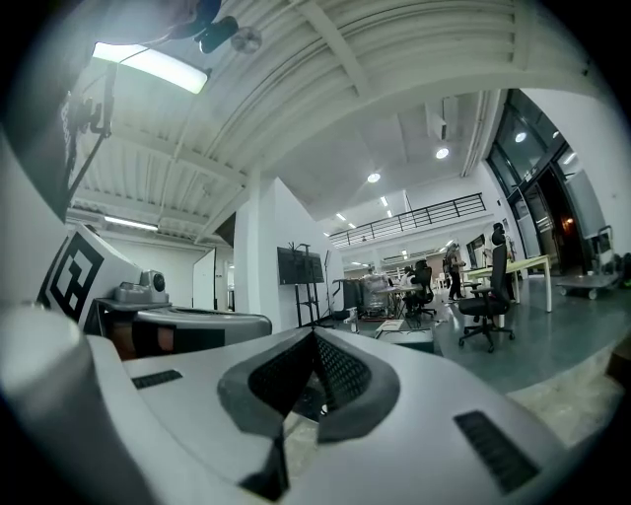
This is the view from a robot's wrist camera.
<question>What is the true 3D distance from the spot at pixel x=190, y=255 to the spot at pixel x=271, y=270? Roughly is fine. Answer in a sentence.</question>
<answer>A string stretched from the spot at pixel x=190, y=255 to the spot at pixel x=271, y=270 would measure 339 cm.</answer>
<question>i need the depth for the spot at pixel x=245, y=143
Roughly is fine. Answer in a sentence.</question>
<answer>The estimated depth of the spot at pixel x=245, y=143 from the camera is 139 cm.</answer>
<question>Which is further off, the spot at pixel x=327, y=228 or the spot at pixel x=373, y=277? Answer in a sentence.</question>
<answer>For the spot at pixel x=327, y=228 versus the spot at pixel x=373, y=277, the deeper object is the spot at pixel x=327, y=228.</answer>
